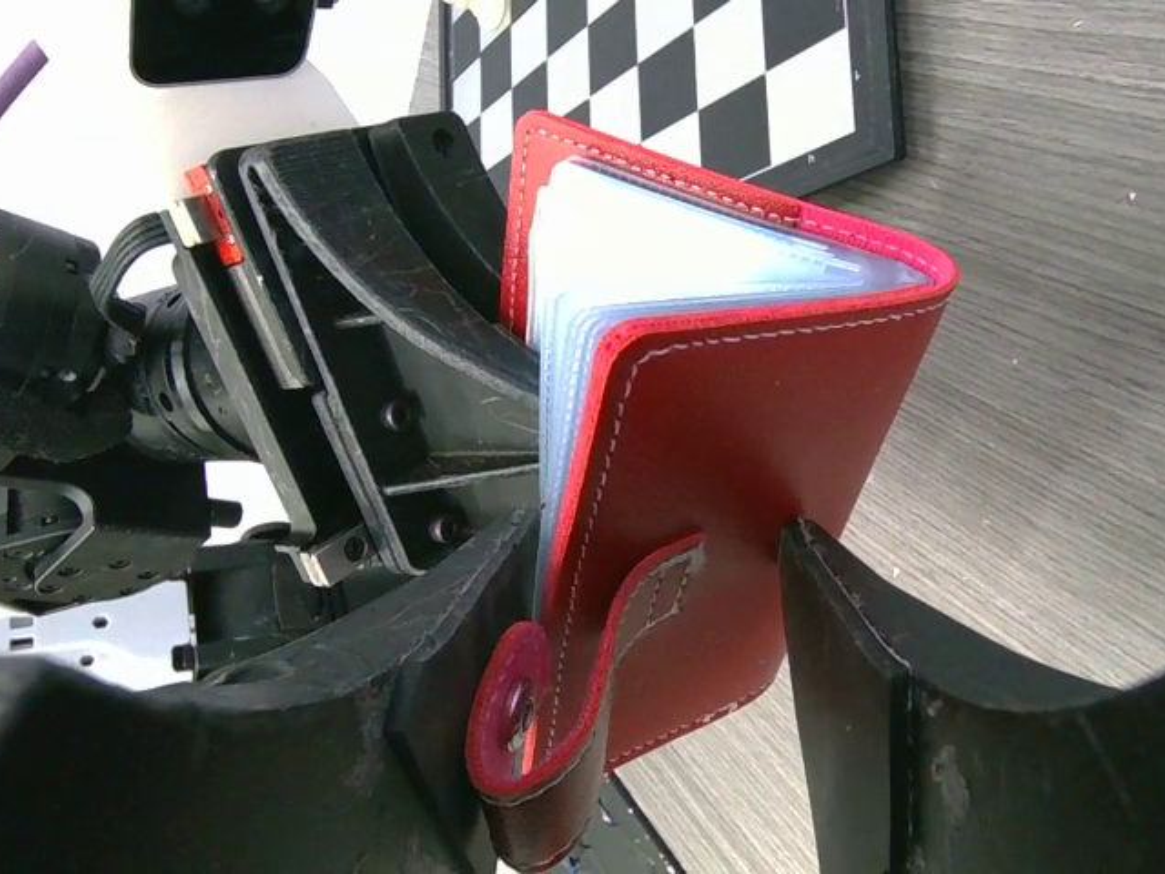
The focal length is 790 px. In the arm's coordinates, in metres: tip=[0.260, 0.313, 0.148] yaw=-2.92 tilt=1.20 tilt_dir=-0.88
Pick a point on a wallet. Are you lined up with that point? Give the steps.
Wallet: pixel (721, 310)
Going straight down, the gripper lands at: (1002, 526)
Error right in the picture ≈ 0.042 m (as if seen from straight overhead; perspective puts the point's pixel left of the landing spot)
Error up in the picture ≈ 0.029 m
Picture right, in the arm's axes = (cos(yaw), sin(yaw)) = (cos(-2.92), sin(-2.92)) = (-0.976, -0.220)
Picture up, in the arm's axes = (-sin(yaw), cos(yaw)) = (0.220, -0.976)
Move = error right × picture right + error up × picture up = 0.042 × (-0.976, -0.220) + 0.029 × (0.220, -0.976) = (-0.035, -0.038) m
New position = tip + move = (0.260, 0.313) + (-0.035, -0.038) = (0.225, 0.275) m
Distance to move = √((-0.035)² + (-0.038)²) = 0.052 m
Lined up (within 0.02 m)? 0.052 ≥ 0.02, so no
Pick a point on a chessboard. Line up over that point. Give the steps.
Chessboard: pixel (743, 82)
Going straight down, the gripper lands at: (1002, 526)
Error right in the picture ≈ -0.077 m
Error up in the picture ≈ 0.163 m
Picture right, in the arm's axes = (cos(yaw), sin(yaw)) = (cos(-2.92), sin(-2.92)) = (-0.976, -0.220)
Picture up, in the arm's axes = (-sin(yaw), cos(yaw)) = (0.220, -0.976)
Move = error right × picture right + error up × picture up = -0.077 × (-0.976, -0.220) + 0.163 × (0.220, -0.976) = (0.111, -0.142) m
New position = tip + move = (0.260, 0.313) + (0.111, -0.142) = (0.371, 0.171) m
Distance to move = √(0.111² + (-0.142)²) = 0.180 m
Lined up before the move (within 0.02 m)? 0.180 ≥ 0.02, so no
